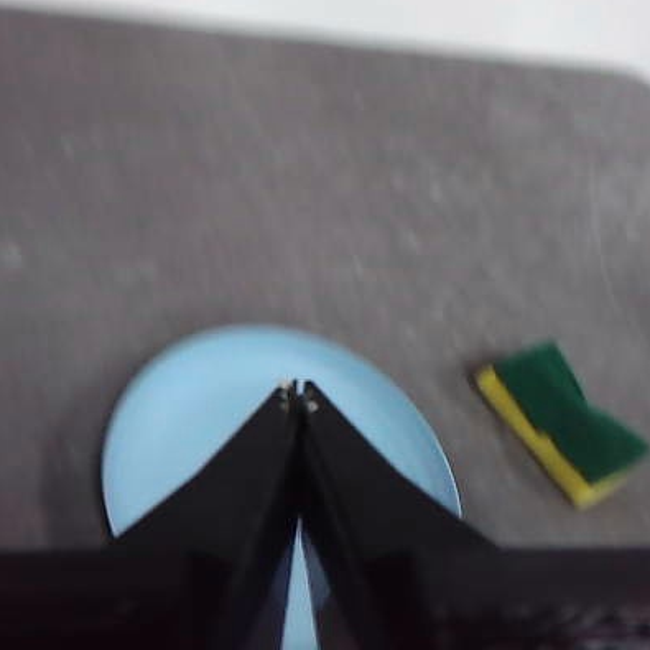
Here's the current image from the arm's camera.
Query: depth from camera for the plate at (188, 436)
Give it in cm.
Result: About 43.6 centimeters
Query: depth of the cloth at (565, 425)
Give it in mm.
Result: About 495 millimeters
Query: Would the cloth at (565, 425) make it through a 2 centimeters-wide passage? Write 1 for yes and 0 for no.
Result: 0
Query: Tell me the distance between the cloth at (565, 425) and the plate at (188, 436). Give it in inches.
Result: About 9.8 inches
